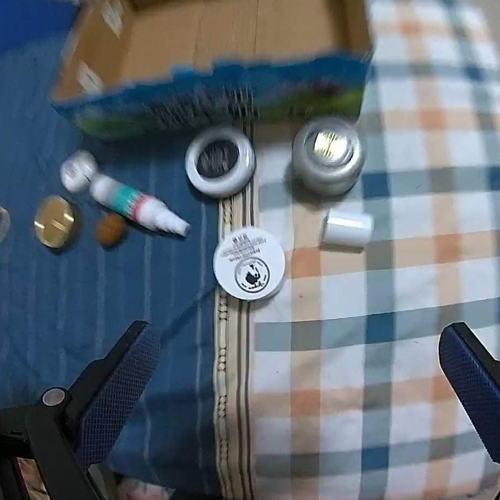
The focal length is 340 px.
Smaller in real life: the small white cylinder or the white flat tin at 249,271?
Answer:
The small white cylinder
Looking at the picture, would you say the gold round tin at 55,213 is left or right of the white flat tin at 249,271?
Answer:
Left
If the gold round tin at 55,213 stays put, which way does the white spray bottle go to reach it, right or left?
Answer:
Left
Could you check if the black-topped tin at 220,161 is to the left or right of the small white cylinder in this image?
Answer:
Left
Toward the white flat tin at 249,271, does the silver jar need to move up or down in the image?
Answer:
Down
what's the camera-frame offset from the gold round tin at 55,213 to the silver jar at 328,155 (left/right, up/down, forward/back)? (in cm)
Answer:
32.9 cm to the right / 5.0 cm up / 2.9 cm back
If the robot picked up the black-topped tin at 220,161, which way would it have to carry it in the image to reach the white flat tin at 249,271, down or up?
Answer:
Down
